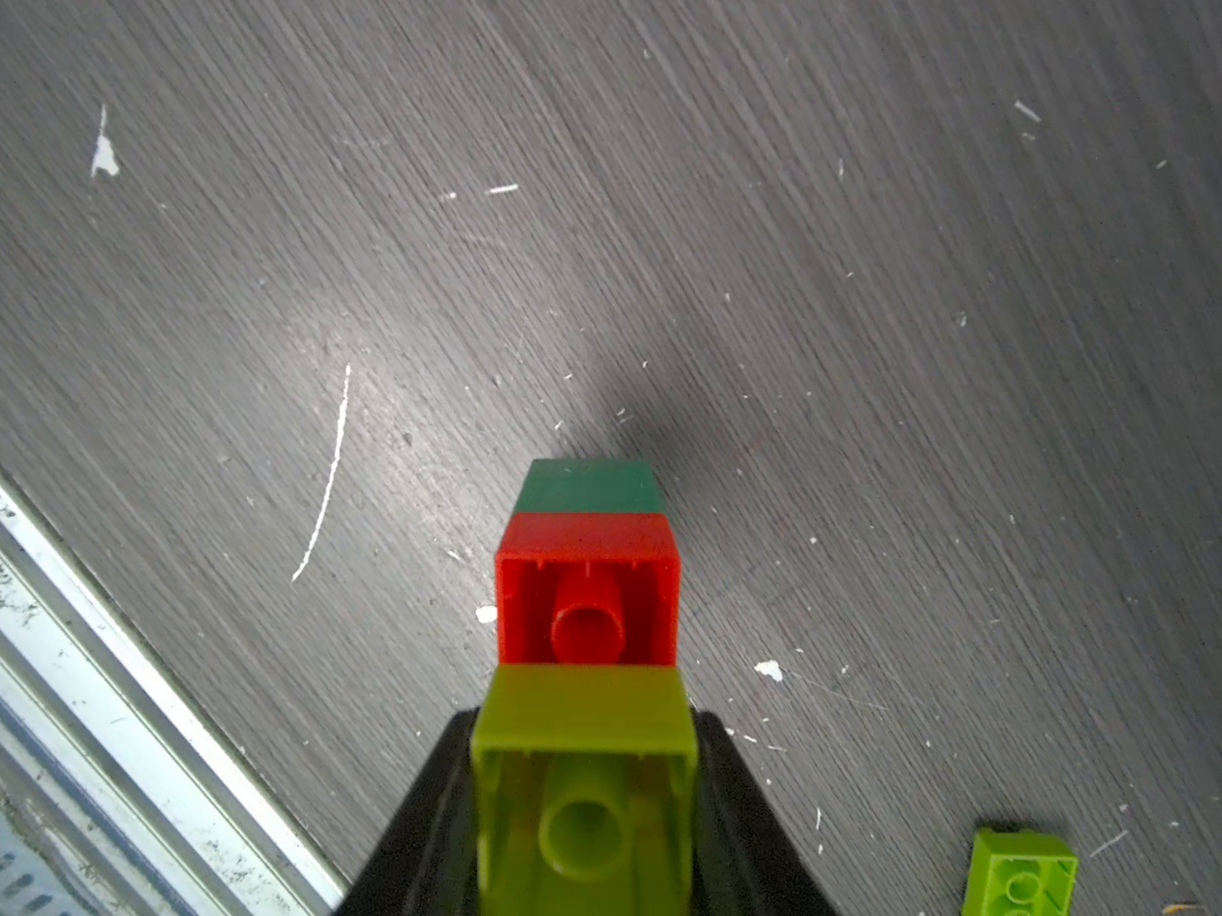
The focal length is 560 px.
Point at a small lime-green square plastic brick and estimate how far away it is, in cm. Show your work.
Position in the image: (1022, 865)
Edge pixels: (970, 871), (1074, 879)
Size in pixels = sqrt((1074 - 970)^2 + (879 - 871)^2) = 104 px
True size ≈ 3.7 cm
Distance from the camera = focal length * true size / size in pixels = 560 * 3.7 / 104 = 19.9 cm
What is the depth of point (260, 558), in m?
0.204
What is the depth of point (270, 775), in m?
0.221
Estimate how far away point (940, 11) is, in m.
0.167
